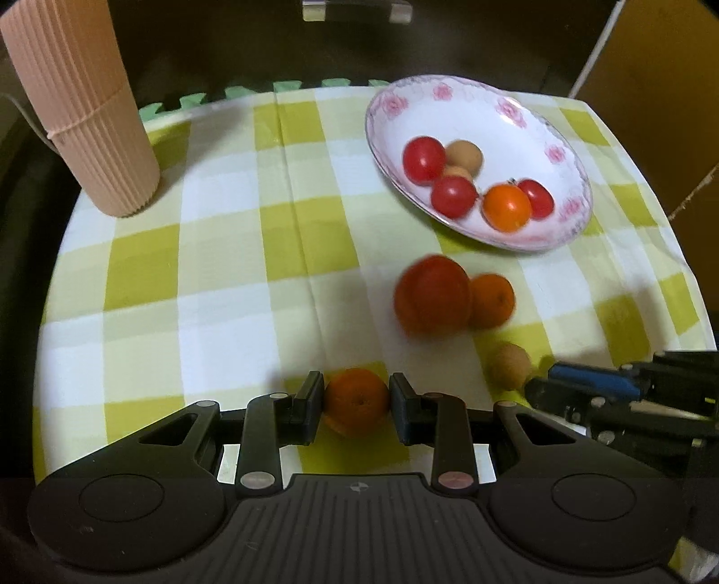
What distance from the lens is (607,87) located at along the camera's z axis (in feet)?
1.802

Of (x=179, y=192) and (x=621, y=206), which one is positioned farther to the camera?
(x=621, y=206)

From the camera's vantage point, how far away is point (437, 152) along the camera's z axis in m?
0.202

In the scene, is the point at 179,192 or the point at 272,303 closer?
the point at 272,303

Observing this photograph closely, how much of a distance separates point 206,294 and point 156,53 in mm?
235

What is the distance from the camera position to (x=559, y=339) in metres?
0.197

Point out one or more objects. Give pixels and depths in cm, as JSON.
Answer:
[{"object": "worktop", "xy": [215, 279], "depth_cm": 18.6}]

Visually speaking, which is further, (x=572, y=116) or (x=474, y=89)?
(x=572, y=116)

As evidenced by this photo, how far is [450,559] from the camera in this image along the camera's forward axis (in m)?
0.040

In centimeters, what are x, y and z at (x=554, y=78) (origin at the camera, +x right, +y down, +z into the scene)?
(22.7, -26.0, 27.3)

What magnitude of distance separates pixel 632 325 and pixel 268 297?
27.6 centimetres

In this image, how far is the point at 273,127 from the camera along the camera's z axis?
0.779ft

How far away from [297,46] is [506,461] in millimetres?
325

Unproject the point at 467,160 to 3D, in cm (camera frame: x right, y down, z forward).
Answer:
(7.6, -10.0, 21.0)

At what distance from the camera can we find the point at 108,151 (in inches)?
5.51

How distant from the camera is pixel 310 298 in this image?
18.9 cm

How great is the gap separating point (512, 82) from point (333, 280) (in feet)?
1.020

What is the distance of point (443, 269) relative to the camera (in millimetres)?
164
